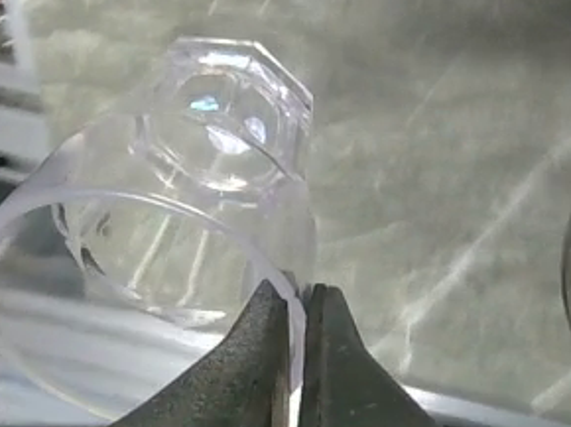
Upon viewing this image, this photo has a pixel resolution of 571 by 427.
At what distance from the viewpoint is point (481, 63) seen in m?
0.189

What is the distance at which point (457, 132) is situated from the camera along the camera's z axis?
0.668 ft

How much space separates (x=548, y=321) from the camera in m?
0.239

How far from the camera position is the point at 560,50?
18.0cm

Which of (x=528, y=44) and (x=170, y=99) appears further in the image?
(x=528, y=44)

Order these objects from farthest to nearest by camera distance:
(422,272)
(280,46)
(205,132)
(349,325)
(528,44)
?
(422,272) > (280,46) > (528,44) > (205,132) > (349,325)

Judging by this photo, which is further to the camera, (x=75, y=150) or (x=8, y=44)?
(x=8, y=44)

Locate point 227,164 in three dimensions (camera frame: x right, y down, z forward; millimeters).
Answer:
(-10, -9, 137)

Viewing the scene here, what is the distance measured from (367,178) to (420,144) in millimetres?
21

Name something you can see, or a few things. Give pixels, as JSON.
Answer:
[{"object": "clear glass", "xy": [154, 225]}]

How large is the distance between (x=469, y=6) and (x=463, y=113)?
30 millimetres

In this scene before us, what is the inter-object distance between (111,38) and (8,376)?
193 millimetres

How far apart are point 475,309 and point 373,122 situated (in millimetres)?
76

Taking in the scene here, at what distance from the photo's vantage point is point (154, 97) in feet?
0.509

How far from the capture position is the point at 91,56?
22.2 cm

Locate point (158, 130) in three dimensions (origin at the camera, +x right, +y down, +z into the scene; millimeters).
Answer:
(-23, -15, 140)

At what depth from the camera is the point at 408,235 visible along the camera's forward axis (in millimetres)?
233

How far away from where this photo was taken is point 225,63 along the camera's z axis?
178 mm
